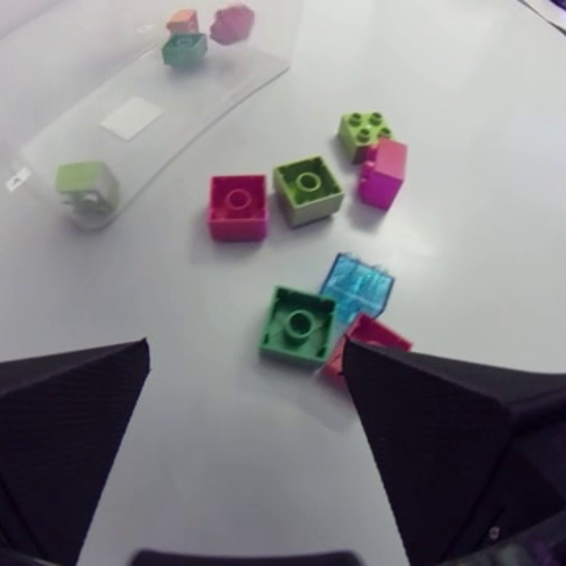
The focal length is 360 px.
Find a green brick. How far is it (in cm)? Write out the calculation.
Position in the image: (299, 319)
Opposite edges: (266, 319), (329, 334)
Apparent size = sqrt((329 - 266)^2 + (334 - 319)^2) = 65 px
Actual size ≈ 3.2 cm
Distance from the camera = focal length * actual size / apparent size = 360 * 3.2 / 65 = 17.7 cm
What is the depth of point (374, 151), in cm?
20.2
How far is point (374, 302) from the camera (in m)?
0.16
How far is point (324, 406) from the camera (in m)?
0.16
